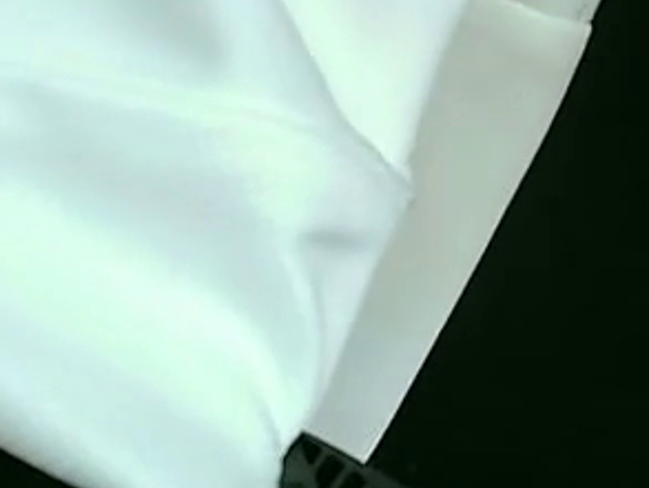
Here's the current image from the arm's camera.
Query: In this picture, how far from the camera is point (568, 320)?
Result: 18.4 cm
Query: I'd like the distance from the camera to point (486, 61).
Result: 16.1 cm
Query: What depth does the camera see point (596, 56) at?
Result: 16.7 cm
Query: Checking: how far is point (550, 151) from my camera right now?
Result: 17.2 cm
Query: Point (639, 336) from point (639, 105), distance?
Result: 4.2 cm
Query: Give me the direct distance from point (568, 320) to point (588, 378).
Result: 1.3 cm
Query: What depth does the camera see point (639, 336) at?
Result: 18.5 cm
